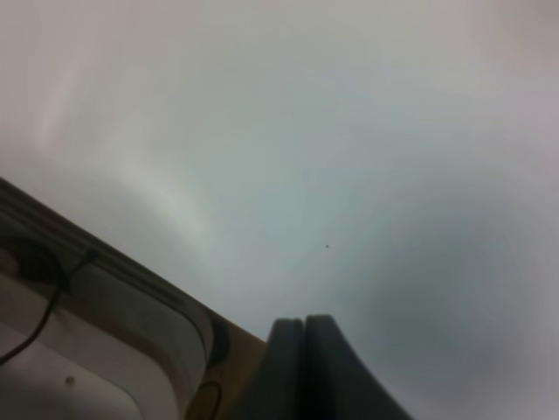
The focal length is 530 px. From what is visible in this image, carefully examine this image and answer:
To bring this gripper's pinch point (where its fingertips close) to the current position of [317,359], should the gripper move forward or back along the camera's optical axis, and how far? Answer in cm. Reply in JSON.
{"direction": "back", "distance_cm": 2.4}

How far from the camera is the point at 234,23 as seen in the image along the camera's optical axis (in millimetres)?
275

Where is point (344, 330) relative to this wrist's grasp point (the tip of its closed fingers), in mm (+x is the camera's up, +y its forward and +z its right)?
(-33, 162, 31)

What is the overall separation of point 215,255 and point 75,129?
0.10m

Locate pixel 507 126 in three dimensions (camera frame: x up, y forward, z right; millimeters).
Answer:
(43, 277, 117)

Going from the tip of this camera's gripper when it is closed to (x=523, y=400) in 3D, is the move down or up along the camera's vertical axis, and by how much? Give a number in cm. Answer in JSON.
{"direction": "down", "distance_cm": 7.0}

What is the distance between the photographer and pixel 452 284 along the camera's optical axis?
0.28 metres

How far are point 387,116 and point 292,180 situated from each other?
0.194 feet

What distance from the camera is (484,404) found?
0.930 ft

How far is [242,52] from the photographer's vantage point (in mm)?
275

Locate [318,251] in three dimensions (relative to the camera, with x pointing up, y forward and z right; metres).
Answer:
(-0.021, 0.280, 0.019)

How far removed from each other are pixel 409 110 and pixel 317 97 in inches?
1.88

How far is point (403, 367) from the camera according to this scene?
283mm

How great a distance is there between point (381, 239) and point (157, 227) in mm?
119

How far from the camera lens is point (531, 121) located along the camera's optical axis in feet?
0.91

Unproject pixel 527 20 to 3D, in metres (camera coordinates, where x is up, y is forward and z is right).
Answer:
(0.097, 0.274, 0.126)

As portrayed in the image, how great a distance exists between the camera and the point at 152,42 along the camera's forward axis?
27.9 centimetres

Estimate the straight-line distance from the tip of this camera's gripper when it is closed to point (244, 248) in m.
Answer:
0.16

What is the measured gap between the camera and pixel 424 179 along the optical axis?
27.8 centimetres

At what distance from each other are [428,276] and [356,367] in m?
0.20

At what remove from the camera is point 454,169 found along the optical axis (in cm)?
27.7

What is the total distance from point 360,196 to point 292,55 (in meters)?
0.08
